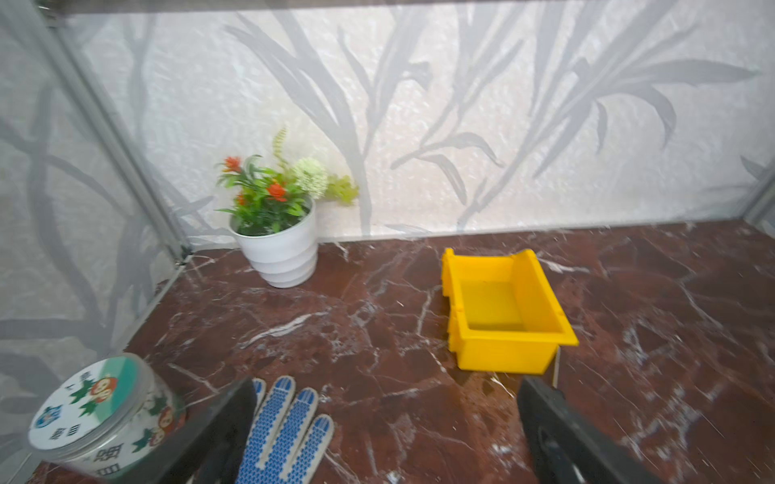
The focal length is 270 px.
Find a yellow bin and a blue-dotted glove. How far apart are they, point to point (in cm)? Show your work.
Yellow bin: pixel (526, 336), depth ≈ 28.8 cm
Blue-dotted glove: pixel (281, 457), depth ≈ 27.5 cm
Gap across the image ≈ 27.8 cm
Depth gap = 28.8 - 27.5 = 1.3 cm
Straight-line distance = √(gap across the image² + depth gap²) = √(27.8² + 1.3²) = 27.8 cm
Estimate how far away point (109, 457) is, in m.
0.242
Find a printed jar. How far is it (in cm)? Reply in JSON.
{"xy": [114, 410], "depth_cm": 23.5}
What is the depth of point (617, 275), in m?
0.450
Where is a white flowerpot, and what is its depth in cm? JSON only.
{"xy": [281, 254], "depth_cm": 39.9}
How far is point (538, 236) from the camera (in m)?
0.534
